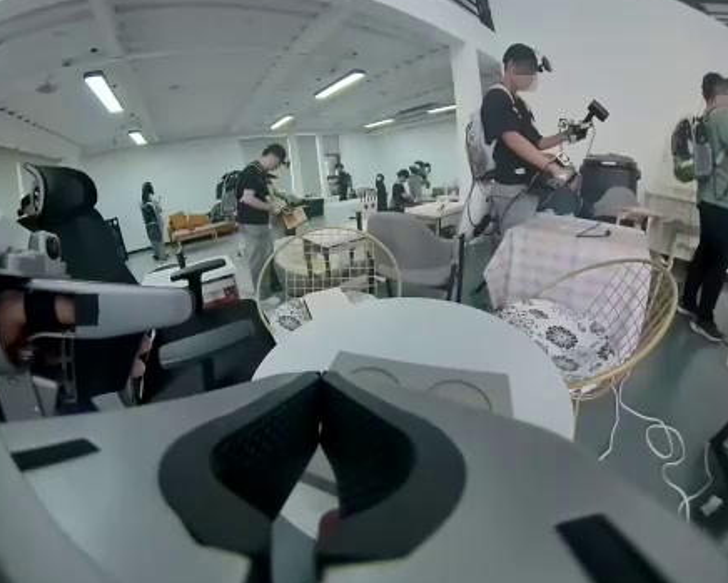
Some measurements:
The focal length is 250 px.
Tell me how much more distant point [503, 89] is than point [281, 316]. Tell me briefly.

Around 16.2 cm deeper.

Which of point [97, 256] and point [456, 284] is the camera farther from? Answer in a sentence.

My answer is point [456, 284].

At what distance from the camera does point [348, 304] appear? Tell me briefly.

Roughly 86.2 cm from the viewpoint.

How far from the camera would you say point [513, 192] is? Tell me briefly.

Maybe 123.2 cm.

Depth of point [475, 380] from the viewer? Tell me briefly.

Maybe 31.7 cm.

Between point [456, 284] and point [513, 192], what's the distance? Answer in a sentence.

The distance is about 59.1 cm.

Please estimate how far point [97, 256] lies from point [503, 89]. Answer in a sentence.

My estimate is 193.9 cm.

